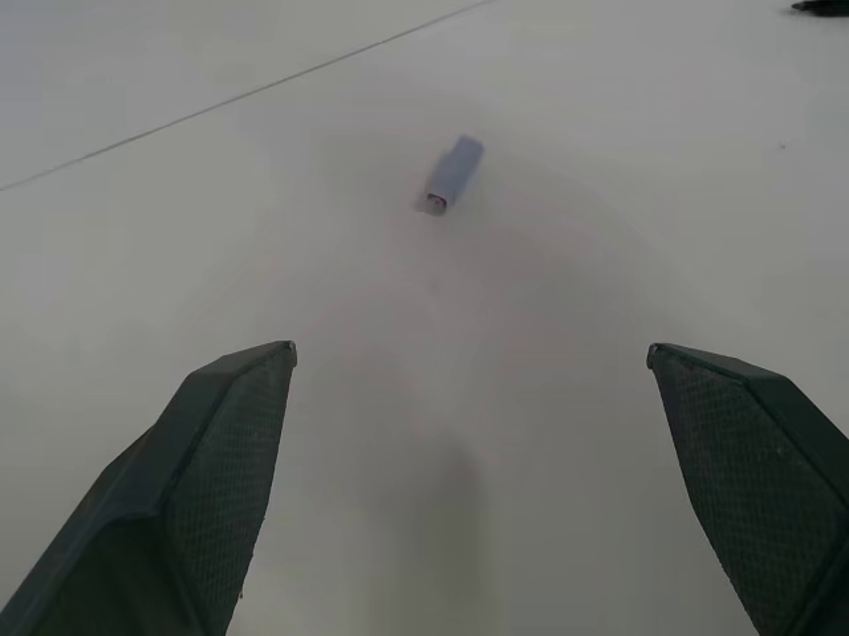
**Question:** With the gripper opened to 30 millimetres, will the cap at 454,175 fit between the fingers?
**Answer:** Yes

